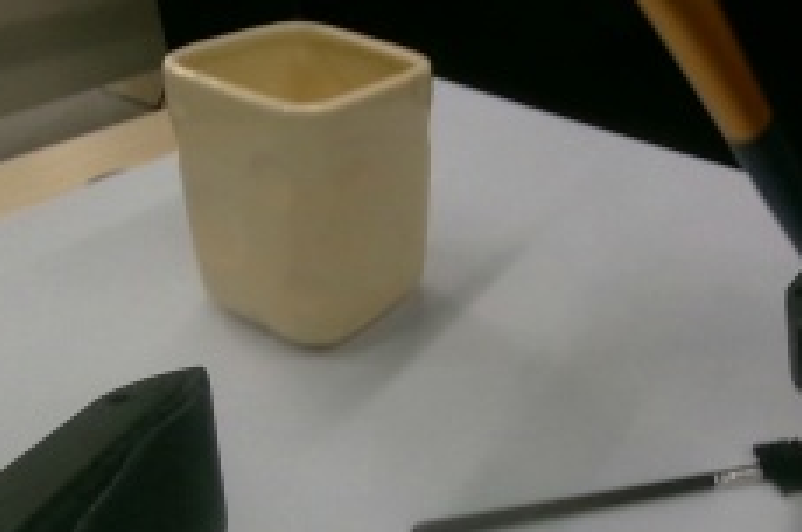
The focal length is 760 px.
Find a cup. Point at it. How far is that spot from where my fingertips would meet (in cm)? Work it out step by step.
Where the fingertips would meet: at (558, 397), depth ~ 11.4 cm
Cup: at (327, 215), depth ~ 28.4 cm
Forward = object depth - fingertip depth = 28.4 - 11.4 = 17.0 cm
Right of the fingertips ~ -7.2 cm
Down from the fingertips ~ -5.7 cm
Distance = sqrt(forward**2 + right**2 + down**2) = sqrt(17.0**2 + (-7.2)**2 + (-5.7)**2) = 19.3 cm
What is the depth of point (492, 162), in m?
0.493
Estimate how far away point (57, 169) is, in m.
0.481
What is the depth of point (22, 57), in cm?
138.7
